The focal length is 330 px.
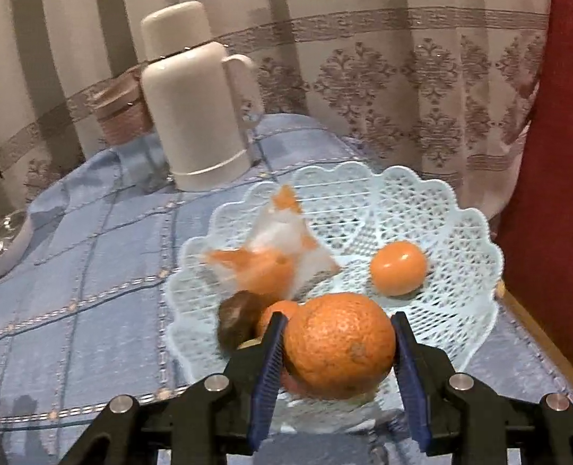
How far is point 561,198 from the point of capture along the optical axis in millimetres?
667

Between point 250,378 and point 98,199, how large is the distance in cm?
53.4

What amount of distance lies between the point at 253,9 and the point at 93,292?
0.548 meters

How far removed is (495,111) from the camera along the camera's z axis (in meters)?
0.674

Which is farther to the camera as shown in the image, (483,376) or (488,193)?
(488,193)

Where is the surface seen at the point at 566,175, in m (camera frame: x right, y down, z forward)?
(0.755, -0.165, 0.636)

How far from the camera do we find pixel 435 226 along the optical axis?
227 millimetres

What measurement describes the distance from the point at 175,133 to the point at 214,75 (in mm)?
88

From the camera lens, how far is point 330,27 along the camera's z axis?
0.495 m

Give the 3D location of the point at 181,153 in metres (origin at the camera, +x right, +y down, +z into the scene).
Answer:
(-0.141, -0.103, 0.406)

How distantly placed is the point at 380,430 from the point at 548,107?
974 millimetres

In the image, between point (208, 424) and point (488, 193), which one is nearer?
point (208, 424)

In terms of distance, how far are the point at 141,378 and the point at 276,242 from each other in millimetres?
151

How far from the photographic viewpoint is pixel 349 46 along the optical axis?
0.508 m

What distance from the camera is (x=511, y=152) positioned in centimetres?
75.2

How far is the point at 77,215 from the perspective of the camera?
475 mm

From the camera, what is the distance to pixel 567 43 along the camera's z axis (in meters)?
0.519

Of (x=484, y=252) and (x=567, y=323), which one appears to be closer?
(x=484, y=252)

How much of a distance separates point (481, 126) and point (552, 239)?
40.8 cm

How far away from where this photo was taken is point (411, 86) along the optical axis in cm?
63.4

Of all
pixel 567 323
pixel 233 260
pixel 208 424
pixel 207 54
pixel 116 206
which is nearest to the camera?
pixel 208 424

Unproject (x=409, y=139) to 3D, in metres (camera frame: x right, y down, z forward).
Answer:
(0.288, -0.226, 0.715)

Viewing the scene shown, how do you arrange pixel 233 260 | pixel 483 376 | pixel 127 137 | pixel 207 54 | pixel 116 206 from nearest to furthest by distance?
pixel 483 376 → pixel 233 260 → pixel 207 54 → pixel 127 137 → pixel 116 206
